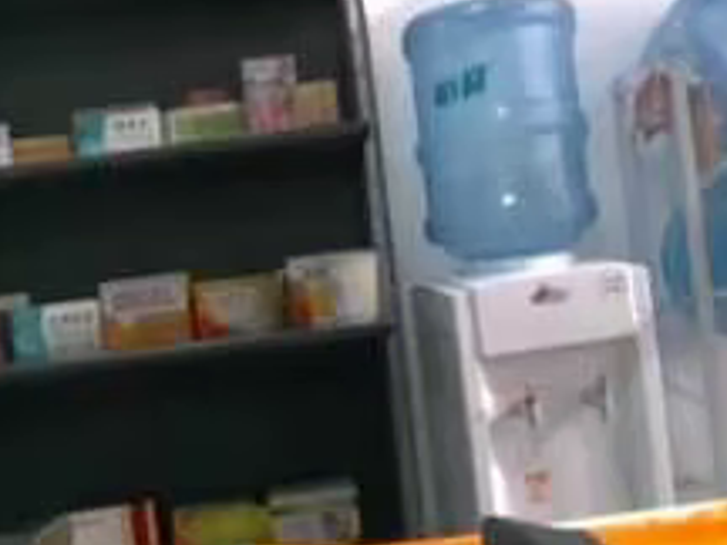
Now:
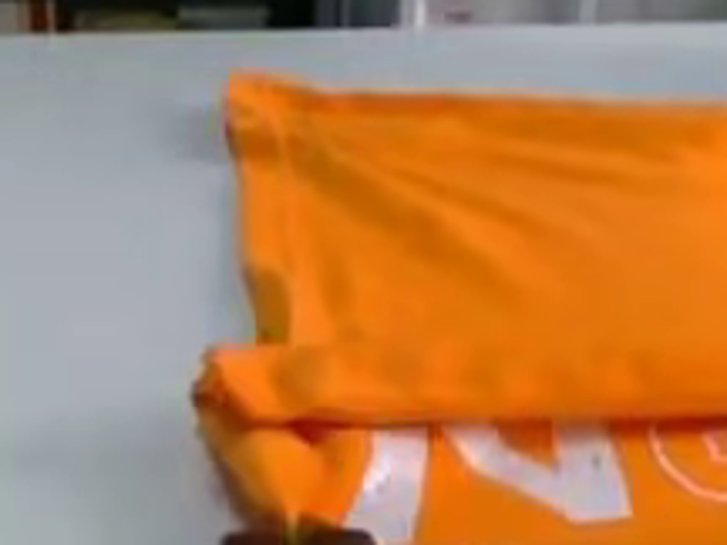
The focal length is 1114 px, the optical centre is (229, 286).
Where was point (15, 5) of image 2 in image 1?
[119, 509]
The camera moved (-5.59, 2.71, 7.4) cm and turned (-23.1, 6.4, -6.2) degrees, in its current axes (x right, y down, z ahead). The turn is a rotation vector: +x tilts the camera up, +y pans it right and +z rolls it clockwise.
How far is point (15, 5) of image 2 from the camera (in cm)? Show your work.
Match in image 1: (119, 509)
Lens distortion: small
Without the rotation = (119, 509) rotated by (23.1, -6.4, 6.2) degrees = (-10, 33)
Shift in y = 33 - 5 = 28 px
Pixels from centre = 33 - 286 = -253 px
Depth = (focal length * move down - pixels from centre * move ahead) / shift = (1114 * 2.71 - (-253) * 7.4) / 28 = (3018.94 - (-1872.2)) / 28 = 4891.14 / 28 = 174.7 cm
